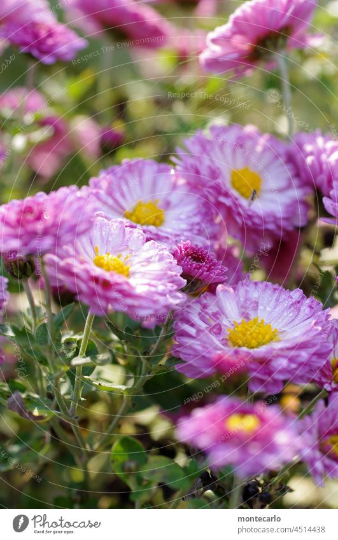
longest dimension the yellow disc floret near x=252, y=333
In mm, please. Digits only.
18

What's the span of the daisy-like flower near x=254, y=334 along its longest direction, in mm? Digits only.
53

